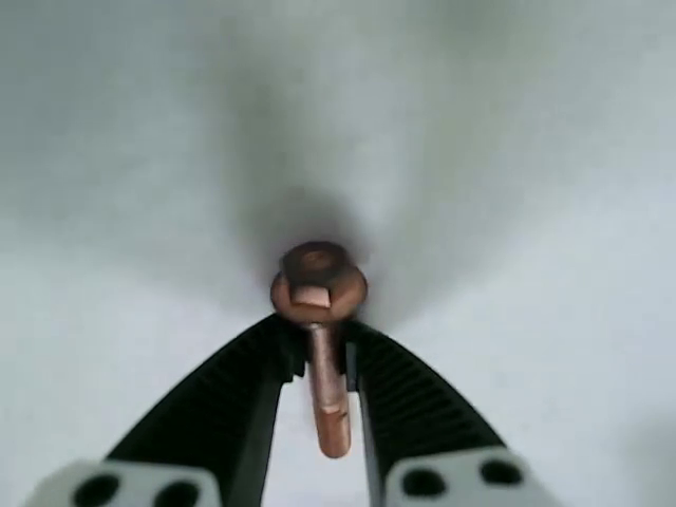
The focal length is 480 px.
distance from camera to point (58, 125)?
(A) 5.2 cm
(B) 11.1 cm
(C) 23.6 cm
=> (B)
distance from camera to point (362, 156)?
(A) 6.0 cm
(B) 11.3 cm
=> (B)
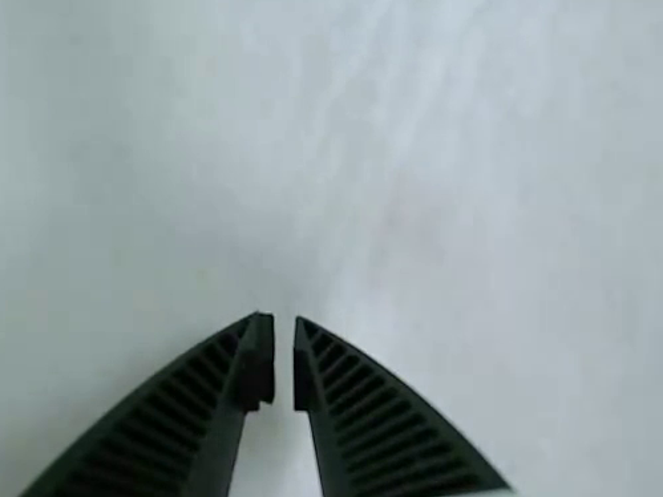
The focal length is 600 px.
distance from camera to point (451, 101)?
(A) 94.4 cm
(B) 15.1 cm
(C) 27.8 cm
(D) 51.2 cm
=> (B)
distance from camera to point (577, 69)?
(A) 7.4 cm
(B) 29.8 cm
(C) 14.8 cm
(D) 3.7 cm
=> (C)
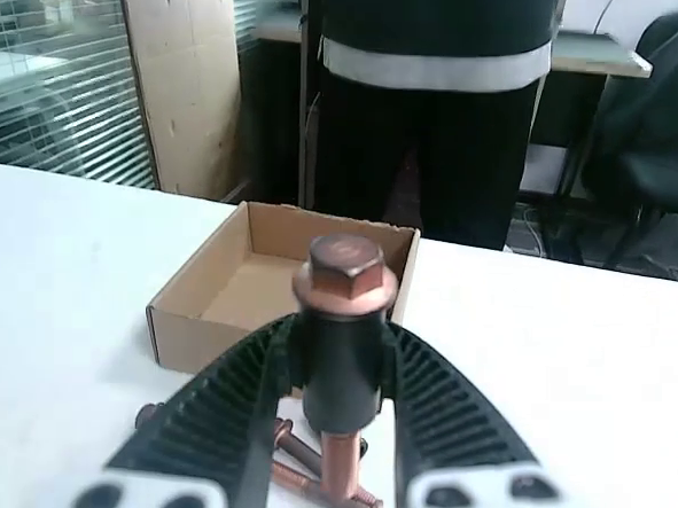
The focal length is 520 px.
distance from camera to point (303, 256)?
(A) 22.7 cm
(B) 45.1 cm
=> (B)
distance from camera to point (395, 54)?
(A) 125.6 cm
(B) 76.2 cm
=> (B)
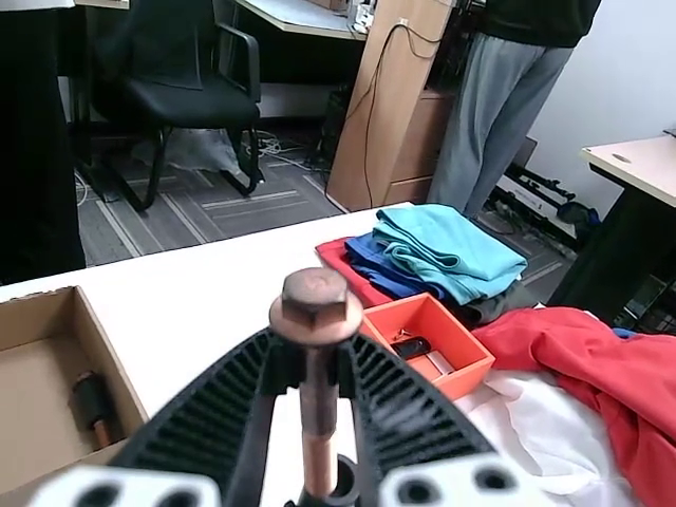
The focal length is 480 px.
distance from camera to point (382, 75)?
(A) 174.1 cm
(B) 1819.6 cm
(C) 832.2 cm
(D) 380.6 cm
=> (A)
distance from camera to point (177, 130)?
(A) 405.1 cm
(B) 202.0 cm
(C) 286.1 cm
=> (B)
